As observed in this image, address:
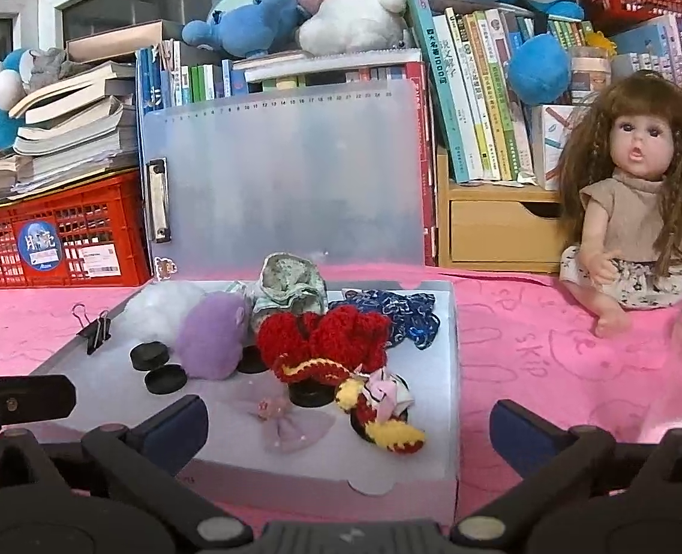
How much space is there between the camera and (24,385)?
14.4cm

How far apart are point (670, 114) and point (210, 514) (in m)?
0.46

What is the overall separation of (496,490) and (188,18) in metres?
0.88

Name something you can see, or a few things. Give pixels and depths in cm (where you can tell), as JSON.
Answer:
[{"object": "purple pompom", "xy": [215, 340], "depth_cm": 32.1}, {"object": "floral scrunchie", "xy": [293, 286], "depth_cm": 36.7}, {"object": "pink bow", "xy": [293, 421], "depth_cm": 25.7}, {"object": "shallow grey box", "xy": [451, 391]}, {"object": "doll", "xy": [652, 211], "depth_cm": 35.5}, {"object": "binder clip", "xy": [95, 331], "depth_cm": 34.8}]

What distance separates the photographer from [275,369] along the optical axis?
11.07 inches

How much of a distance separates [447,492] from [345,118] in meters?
0.40

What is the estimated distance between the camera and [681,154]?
1.052ft

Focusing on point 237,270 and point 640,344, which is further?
point 237,270

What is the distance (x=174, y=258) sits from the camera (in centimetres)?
51.2

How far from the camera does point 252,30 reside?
499 millimetres

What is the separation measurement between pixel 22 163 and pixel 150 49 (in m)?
0.24

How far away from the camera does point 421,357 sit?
0.33 metres

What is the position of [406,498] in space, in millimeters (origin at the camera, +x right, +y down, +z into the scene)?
(29, 98, 180)

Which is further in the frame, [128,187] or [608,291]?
[128,187]

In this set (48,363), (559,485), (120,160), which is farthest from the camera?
(120,160)

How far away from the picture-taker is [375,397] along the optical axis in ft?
0.79

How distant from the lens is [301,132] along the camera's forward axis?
0.48m

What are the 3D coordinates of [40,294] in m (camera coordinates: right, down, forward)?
(-0.442, 0.022, 0.550)
